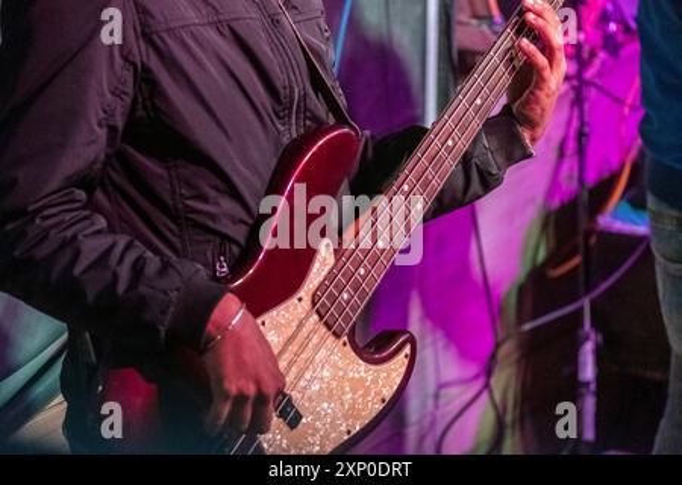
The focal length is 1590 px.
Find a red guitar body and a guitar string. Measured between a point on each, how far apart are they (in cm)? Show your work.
Red guitar body: pixel (279, 308), depth ≈ 190.0 cm
Guitar string: pixel (441, 168), depth ≈ 208.0 cm
Gap in the image plane ≈ 26.9 cm
Depth gap = 208.0 - 190.0 = 18.0 cm
Distance = √(gap in the image plane² + depth gap²) = √(26.9² + 18.0²) = 32.4 cm
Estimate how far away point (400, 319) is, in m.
2.722
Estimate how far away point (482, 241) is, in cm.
290.4
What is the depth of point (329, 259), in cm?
195.3
